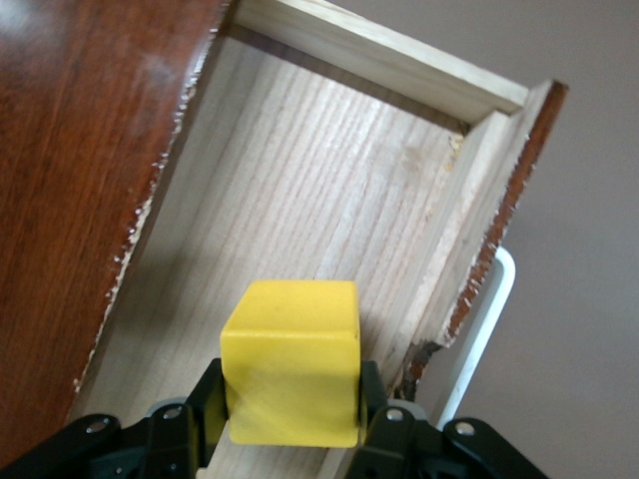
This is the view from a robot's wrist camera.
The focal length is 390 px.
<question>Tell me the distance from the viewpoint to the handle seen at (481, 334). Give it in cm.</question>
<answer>22.7</answer>
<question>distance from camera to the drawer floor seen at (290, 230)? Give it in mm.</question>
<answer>257</answer>
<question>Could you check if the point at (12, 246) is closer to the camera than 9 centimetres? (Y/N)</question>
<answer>N</answer>
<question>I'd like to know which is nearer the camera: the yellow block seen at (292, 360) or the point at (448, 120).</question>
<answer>yellow block seen at (292, 360)</answer>
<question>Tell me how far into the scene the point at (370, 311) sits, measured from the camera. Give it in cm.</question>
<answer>25.8</answer>
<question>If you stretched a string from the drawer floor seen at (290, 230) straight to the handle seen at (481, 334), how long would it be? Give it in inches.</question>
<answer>5.3</answer>
